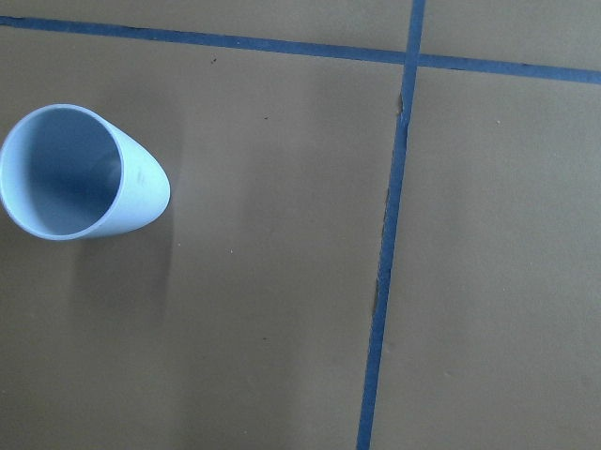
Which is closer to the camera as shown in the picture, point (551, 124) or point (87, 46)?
point (551, 124)

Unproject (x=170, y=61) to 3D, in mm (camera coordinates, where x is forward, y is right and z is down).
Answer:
(358, -108, -134)

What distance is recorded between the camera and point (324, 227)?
1.129 ft

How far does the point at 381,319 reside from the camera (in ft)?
1.11

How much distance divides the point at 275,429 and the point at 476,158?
26.4 centimetres

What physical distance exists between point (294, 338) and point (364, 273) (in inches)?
2.99

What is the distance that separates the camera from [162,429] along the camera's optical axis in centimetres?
34.5

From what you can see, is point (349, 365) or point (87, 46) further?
point (87, 46)

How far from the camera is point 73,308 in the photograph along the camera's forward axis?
1.161 ft

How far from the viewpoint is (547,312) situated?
331 mm

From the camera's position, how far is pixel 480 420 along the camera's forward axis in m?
0.33

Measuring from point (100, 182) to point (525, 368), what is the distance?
1.184 feet

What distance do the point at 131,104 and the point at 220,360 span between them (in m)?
0.22

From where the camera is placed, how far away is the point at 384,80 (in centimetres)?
34.6

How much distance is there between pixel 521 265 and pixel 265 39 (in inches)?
10.64

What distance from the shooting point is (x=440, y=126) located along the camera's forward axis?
34.2 centimetres

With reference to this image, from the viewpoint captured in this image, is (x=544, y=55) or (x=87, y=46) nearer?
(x=544, y=55)

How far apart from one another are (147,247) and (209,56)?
0.17 meters

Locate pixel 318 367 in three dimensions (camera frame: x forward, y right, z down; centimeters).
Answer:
(34.0, 1.3, 11.3)

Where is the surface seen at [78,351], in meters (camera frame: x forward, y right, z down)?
(0.352, -0.181, 0.104)

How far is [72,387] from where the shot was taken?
1.152ft
